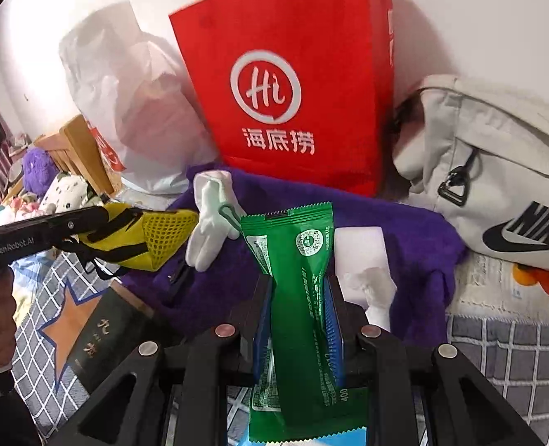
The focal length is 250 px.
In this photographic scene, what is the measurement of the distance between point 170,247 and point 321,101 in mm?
184

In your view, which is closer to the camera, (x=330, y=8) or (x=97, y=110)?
(x=330, y=8)

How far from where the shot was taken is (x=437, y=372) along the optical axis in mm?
52

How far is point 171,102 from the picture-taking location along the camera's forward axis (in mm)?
326

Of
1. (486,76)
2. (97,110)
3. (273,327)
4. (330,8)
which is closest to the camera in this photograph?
(273,327)

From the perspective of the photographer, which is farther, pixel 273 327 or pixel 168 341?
pixel 168 341

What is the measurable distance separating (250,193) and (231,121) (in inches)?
4.01

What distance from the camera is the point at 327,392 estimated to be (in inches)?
3.46

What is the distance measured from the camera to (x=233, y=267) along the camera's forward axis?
0.285 meters

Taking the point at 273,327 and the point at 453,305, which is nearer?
the point at 273,327

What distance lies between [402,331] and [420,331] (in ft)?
0.060

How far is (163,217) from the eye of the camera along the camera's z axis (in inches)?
6.54

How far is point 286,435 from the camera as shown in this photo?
0.078m

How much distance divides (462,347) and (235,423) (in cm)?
21.9

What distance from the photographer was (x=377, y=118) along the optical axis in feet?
0.698

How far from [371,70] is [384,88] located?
48 mm

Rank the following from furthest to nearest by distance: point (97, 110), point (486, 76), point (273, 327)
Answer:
point (97, 110) → point (486, 76) → point (273, 327)

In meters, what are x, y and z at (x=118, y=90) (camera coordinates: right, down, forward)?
(-0.205, -0.166, 0.248)

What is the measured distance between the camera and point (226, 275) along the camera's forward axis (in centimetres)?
27.8

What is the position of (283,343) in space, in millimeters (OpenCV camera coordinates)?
(3, 53, 104)

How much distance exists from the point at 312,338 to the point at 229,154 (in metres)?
0.300

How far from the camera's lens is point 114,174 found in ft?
2.506

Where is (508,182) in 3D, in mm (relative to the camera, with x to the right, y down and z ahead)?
(212, -37, 156)
